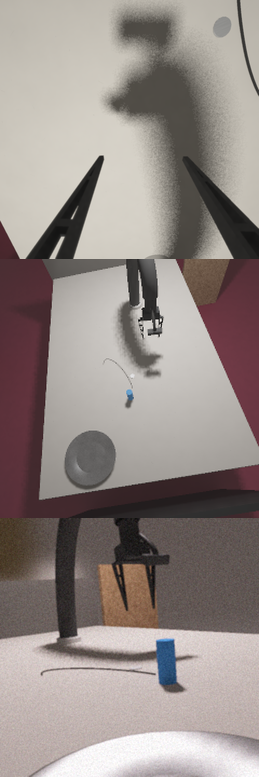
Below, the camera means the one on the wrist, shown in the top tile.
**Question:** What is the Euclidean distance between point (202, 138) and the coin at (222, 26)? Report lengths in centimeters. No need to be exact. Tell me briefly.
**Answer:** Approximately 17 cm.

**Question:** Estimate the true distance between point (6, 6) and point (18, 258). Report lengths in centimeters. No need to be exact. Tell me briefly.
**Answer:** I get 264 cm.

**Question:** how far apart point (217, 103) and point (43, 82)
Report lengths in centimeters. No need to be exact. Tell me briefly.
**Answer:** It's about 30 cm.

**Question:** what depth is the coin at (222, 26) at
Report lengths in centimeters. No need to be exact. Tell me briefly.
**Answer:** I'd estimate 17 cm.

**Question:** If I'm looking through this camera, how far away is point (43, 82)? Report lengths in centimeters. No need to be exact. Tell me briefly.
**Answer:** Roughly 20 cm.

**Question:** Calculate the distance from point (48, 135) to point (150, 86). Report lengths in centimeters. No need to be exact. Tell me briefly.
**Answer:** Just about 21 cm.

